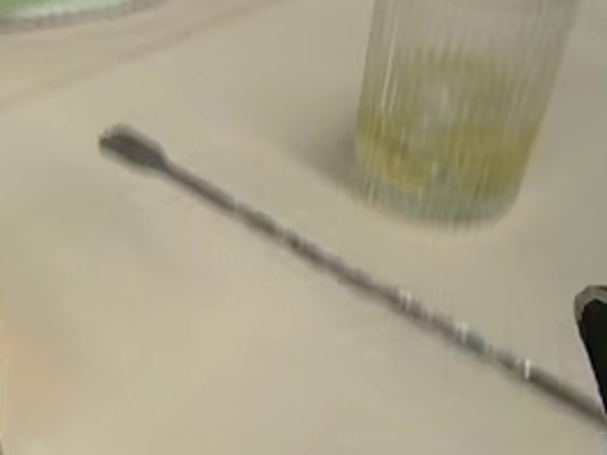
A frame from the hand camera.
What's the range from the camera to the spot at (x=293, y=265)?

The spot at (x=293, y=265) sits about 32.9 centimeters away.

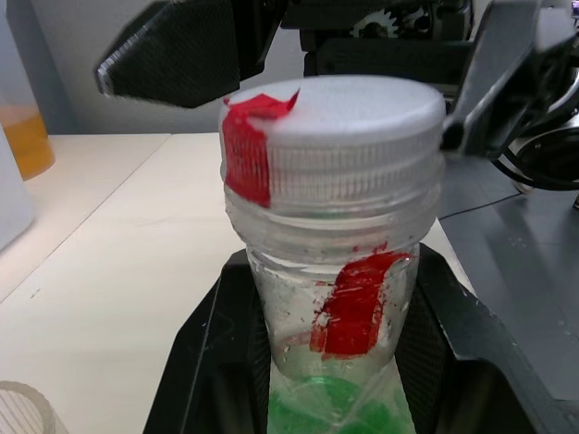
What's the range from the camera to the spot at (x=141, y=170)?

The spot at (x=141, y=170) sits about 52.1 centimeters away.

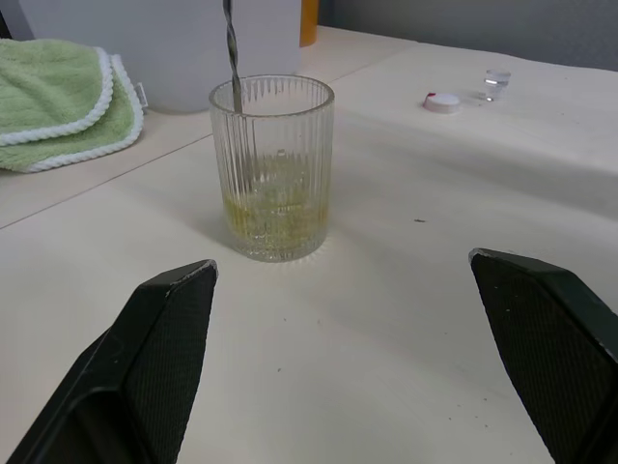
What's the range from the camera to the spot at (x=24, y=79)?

The spot at (x=24, y=79) sits about 32.4 centimeters away.

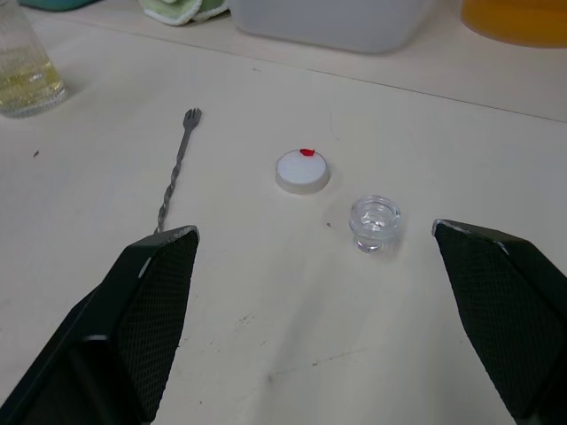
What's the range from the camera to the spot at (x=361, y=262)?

The spot at (x=361, y=262) sits about 21.4 centimeters away.

